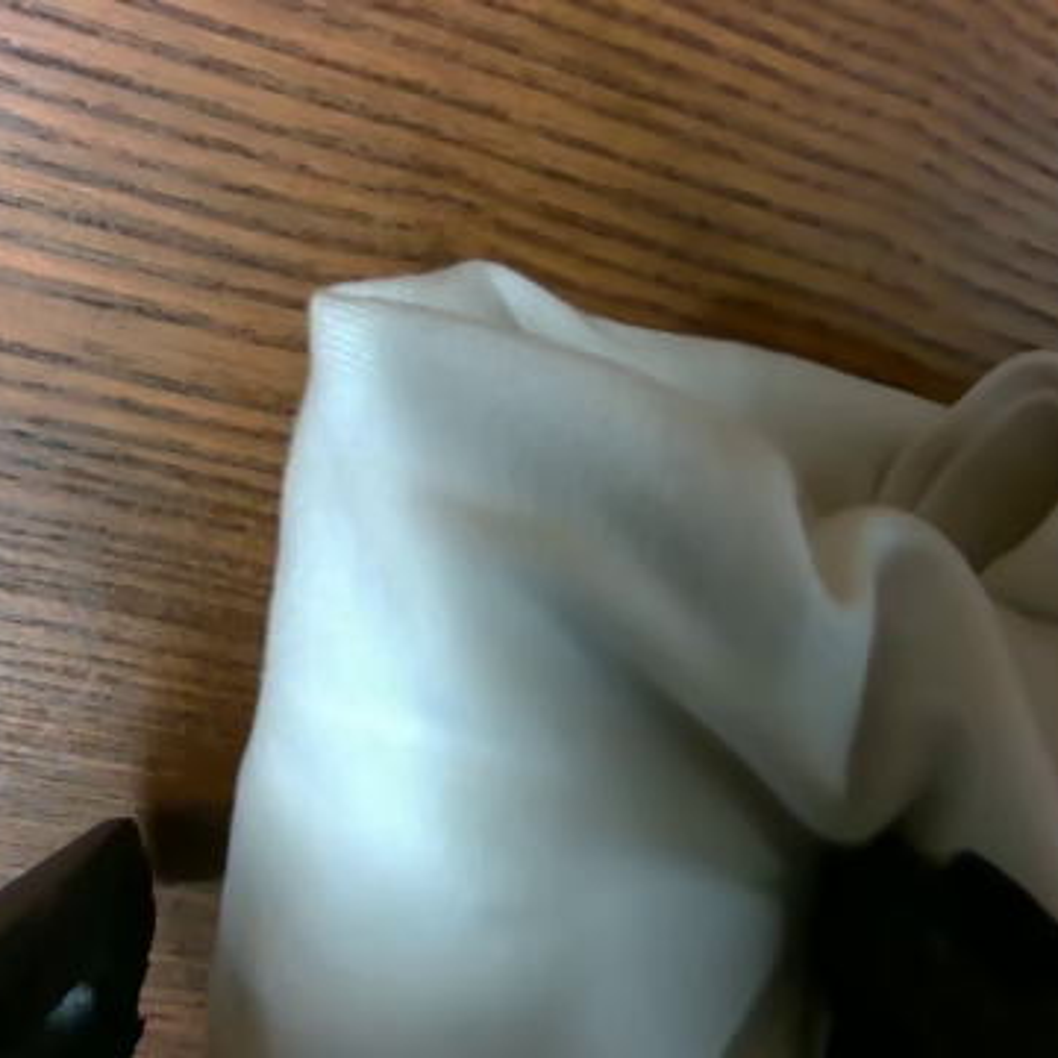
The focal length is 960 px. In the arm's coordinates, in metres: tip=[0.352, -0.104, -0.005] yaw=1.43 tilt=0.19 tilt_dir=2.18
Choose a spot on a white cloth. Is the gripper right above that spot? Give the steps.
White cloth: at (721, 606)
Going straight down, the gripper lands at: (483, 868)
Error right in the image: about 0.016 m
Error up in the image: about 0.034 m
Image right, in the arm's axes = (cos(yaw), sin(yaw)) = (cos(1.43), sin(1.43)) = (0.140, 0.990)
Image up, in the arm's axes = (-sin(yaw), cos(yaw)) = (-0.990, 0.140)
Move = error right * image right + error up * image up = 0.016 * (0.140, 0.990) + 0.034 * (-0.990, 0.140) = (-0.031, 0.021) m
Target = tip + move = (0.352, -0.104) + (-0.031, 0.021) = (0.321, -0.083) m
Distance to move = sqrt((-0.031)^2 + 0.021^2) = 0.037 m
Lined up (within 0.02 m)? 0.037 >= 0.02, so no
